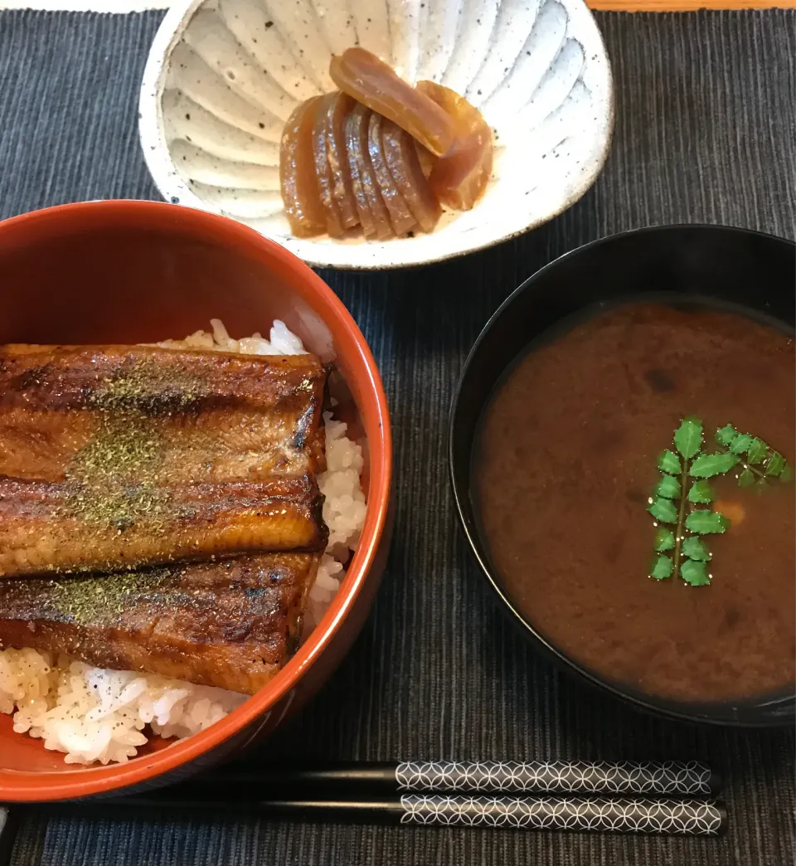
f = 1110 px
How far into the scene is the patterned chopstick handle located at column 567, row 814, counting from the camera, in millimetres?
260 mm.
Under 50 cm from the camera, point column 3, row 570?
Yes.
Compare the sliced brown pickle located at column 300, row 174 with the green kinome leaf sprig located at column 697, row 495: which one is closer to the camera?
The green kinome leaf sprig.
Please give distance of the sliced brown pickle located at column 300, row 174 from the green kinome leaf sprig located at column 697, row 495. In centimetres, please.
14.1 cm.
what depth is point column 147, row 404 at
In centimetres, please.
26.3 cm.
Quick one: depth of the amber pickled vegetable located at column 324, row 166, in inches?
12.4 in.
